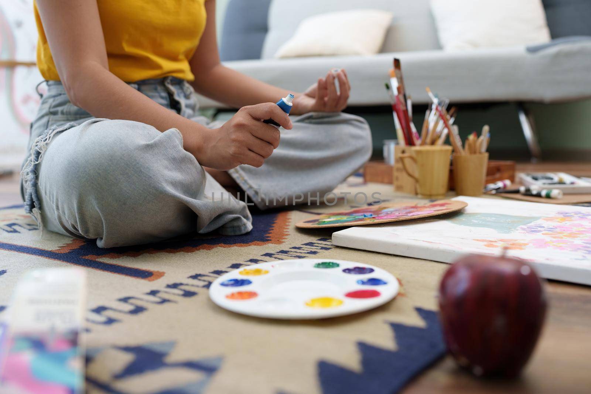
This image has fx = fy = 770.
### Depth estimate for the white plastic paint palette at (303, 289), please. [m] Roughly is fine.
0.79 meters.

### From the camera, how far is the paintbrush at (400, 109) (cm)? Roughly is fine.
129 centimeters.

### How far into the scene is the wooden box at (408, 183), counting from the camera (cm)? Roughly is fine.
132 centimeters.

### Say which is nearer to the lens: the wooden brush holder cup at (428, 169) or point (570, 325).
Point (570, 325).

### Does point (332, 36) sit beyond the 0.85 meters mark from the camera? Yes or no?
Yes.

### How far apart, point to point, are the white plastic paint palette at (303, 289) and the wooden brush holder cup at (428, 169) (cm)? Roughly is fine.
52 centimeters.

